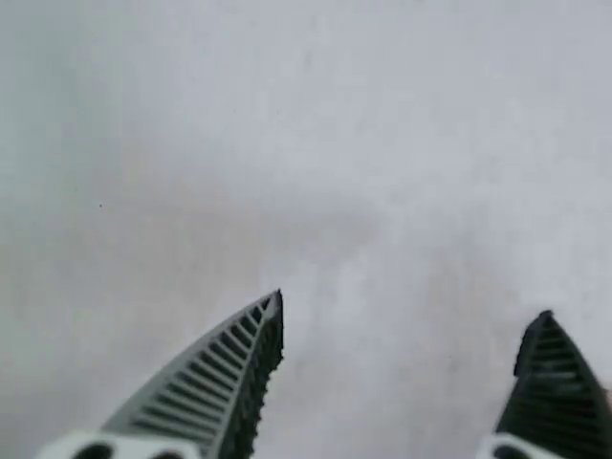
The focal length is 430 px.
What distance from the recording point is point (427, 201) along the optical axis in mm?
178

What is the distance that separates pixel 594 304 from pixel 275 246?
0.13 m

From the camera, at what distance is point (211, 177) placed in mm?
178

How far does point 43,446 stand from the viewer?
0.16 metres

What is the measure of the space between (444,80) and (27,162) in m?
0.18

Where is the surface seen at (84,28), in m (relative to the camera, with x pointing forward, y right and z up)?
(0.186, -0.095, 0.086)

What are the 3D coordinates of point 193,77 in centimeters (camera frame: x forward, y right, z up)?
(18.4, -4.8, 6.4)

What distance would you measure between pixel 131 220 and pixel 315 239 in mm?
74

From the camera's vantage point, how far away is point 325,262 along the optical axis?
0.17 metres

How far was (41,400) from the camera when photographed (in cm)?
16.3

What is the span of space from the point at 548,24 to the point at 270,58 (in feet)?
0.41

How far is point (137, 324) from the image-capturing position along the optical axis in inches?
6.61

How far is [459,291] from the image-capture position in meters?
0.17

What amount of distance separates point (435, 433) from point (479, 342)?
39mm

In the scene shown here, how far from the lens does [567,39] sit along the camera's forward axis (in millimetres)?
189

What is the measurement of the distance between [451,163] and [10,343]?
188mm

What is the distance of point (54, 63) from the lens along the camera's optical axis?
18.4cm

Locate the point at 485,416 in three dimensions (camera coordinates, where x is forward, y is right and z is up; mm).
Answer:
(167, 69, -72)
